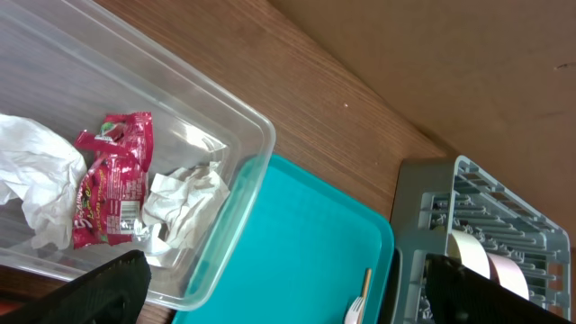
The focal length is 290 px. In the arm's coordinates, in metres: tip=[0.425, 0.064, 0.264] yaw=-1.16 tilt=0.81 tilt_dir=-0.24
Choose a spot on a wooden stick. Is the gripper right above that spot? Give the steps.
Wooden stick: at (369, 270)
Where the gripper would land: (159, 225)
Error right in the picture ≈ 0.322 m
Error up in the picture ≈ -0.080 m
Picture right, in the arm's axes = (cos(yaw), sin(yaw)) = (cos(-1.16), sin(-1.16)) = (0.399, -0.917)
Picture up, in the arm's axes = (-sin(yaw), cos(yaw)) = (0.917, 0.399)
Move = error right * picture right + error up * picture up = 0.322 * (0.399, -0.917) + (-0.080) * (0.917, 0.399) = (0.055, -0.327) m
New position = tip + move = (0.425, 0.064) + (0.055, -0.327) = (0.480, -0.263) m
Length of the move = sqrt(0.055^2 + (-0.327)^2) = 0.332 m
Lined up (within 0.02 m)? 0.332 >= 0.02, so no
